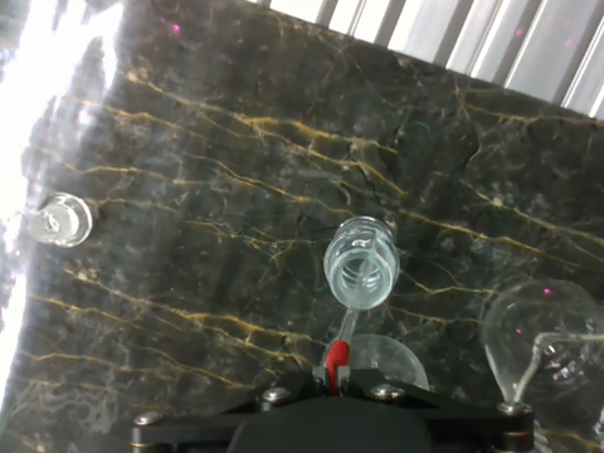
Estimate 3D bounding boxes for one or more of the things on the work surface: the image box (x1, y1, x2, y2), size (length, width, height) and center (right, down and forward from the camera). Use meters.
clear glass bottle: [323, 216, 399, 310], [0.042, 0.039, 0.076], [0.038, 0.017, 0.345] m

